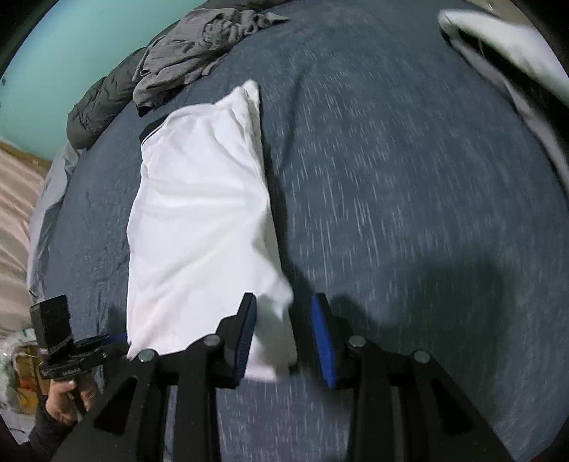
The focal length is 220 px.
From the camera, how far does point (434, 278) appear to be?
0.11m

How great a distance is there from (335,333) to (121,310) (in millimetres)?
302

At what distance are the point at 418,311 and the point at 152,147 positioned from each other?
1.213 feet

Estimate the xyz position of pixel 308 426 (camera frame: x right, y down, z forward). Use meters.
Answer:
(0.016, 0.128, 0.100)

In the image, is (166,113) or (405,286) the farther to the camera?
(166,113)

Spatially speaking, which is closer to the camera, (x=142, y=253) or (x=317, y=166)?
(x=317, y=166)

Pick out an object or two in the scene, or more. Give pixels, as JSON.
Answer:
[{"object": "teal wall", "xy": [70, 53]}]

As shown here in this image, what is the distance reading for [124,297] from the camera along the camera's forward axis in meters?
0.23

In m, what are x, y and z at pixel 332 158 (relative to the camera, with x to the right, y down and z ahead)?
(0.040, -0.062, 0.175)

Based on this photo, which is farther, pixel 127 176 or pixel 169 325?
pixel 127 176

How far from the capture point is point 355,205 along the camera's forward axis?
15.1 centimetres

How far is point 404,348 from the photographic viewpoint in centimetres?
10.2

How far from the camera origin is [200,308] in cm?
15.2

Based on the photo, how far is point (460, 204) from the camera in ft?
0.38

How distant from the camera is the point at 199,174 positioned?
20.7 cm

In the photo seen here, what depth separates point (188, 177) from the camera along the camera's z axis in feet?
0.70

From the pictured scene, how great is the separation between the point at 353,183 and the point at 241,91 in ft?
0.70

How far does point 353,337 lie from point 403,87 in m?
0.24
